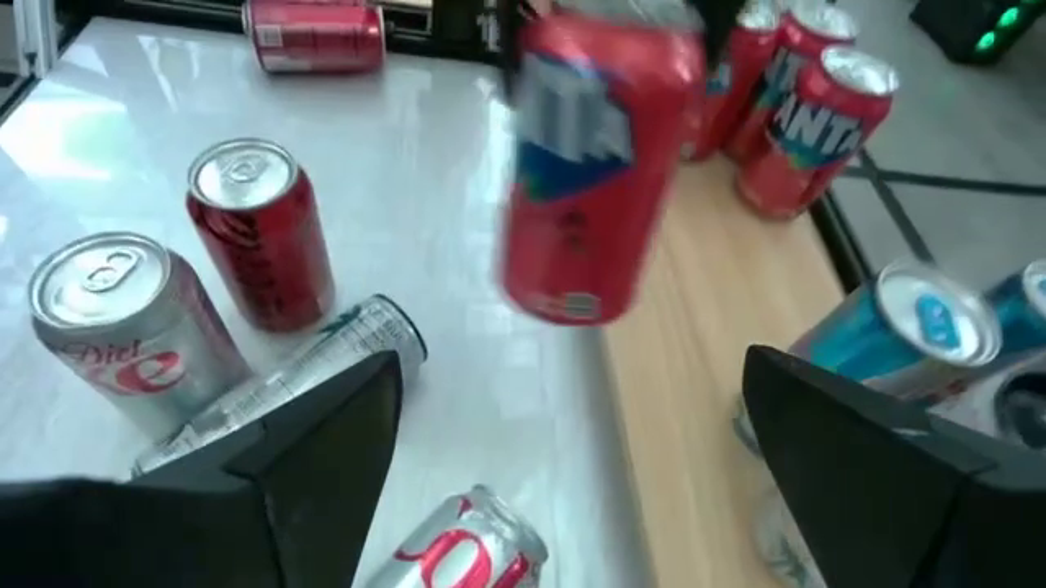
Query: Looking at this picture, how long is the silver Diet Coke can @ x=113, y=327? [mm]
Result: Around 102 millimetres.
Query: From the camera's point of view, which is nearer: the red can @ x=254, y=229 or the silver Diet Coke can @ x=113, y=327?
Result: The silver Diet Coke can.
